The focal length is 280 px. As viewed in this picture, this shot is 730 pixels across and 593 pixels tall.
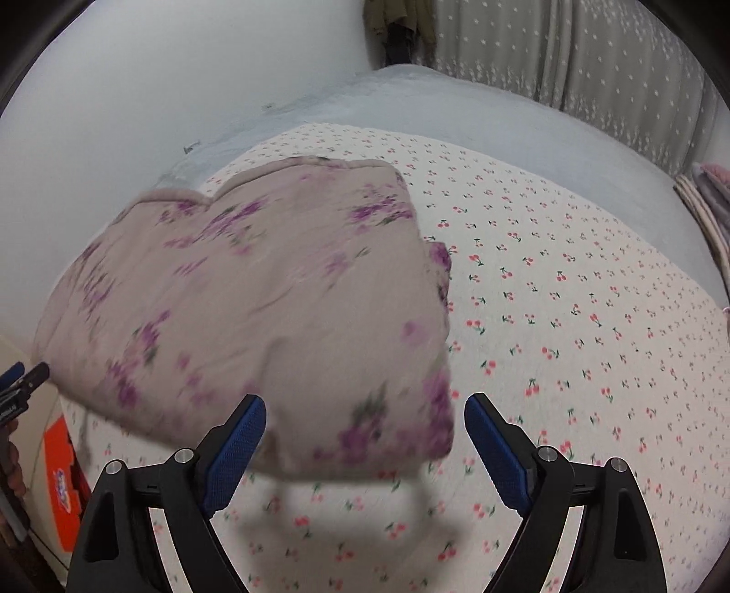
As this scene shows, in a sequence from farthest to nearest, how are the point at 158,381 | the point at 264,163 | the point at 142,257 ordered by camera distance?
the point at 264,163 → the point at 142,257 → the point at 158,381

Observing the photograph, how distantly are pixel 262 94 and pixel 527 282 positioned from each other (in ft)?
5.123

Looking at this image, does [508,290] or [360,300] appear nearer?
[360,300]

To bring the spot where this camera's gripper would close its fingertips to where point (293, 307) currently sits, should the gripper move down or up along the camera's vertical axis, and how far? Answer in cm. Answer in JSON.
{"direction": "up", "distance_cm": 4.2}

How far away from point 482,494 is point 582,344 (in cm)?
18.6

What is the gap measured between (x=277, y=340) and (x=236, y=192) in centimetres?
22.7

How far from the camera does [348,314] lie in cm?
16.1

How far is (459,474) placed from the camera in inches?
7.45

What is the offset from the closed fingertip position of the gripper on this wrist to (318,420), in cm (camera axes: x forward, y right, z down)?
(1.1, -2.6, 1.8)

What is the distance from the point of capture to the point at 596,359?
0.225 m

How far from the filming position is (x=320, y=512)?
0.180m

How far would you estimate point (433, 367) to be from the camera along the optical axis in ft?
0.461

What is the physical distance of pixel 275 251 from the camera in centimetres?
20.3

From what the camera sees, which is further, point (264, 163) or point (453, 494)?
point (264, 163)

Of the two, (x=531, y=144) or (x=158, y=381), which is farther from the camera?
(x=531, y=144)

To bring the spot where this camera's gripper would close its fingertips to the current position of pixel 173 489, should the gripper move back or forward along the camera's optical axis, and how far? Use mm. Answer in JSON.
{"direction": "back", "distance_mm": 77}

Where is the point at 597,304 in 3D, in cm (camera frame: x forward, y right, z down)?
(26.1, 28.2, -1.6)

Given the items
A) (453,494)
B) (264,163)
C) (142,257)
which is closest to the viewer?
(453,494)

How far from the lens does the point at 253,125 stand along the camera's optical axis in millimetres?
598

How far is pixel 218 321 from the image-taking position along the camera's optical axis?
6.41 inches

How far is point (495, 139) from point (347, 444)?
0.652m

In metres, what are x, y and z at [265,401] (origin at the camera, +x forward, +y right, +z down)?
(0.146, -0.056, 0.047)

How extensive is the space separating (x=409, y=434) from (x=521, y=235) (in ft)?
1.020

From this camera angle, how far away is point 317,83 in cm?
131.6

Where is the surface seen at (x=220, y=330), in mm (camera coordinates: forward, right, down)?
(159, -90, 8)

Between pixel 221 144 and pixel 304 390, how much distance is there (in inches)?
27.42

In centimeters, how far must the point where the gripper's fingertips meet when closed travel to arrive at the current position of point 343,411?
1.9
